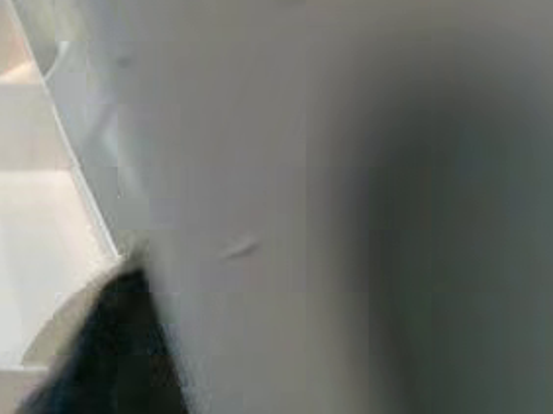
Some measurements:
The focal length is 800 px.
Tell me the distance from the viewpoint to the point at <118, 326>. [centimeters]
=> 6.8
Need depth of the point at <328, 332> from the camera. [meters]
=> 0.055
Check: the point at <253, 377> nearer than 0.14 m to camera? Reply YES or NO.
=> YES
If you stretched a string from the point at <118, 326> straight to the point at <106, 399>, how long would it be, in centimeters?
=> 0.6
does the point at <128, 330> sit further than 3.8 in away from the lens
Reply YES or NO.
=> NO
